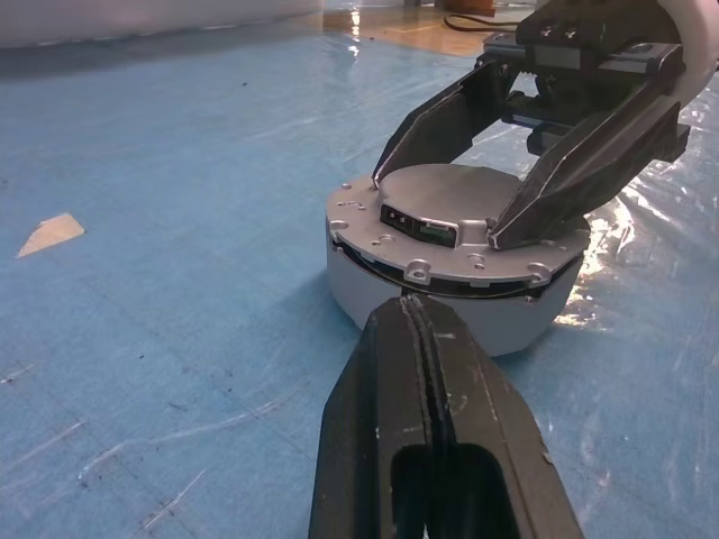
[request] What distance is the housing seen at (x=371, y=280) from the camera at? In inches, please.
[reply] 5.4
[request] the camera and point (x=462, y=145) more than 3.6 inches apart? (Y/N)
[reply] Y
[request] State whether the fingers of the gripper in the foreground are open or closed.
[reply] Closed together
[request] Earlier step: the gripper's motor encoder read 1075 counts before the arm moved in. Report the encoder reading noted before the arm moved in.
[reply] The encoder read 1075 counts before the arm moved in.
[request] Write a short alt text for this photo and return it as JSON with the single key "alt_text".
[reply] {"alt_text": "A dark two-fingered gripper holds a round silver and grey device over a scuffed blue surface, with another dark gripper in the foreground."}
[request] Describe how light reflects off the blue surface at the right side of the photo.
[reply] Bright, glossy glare
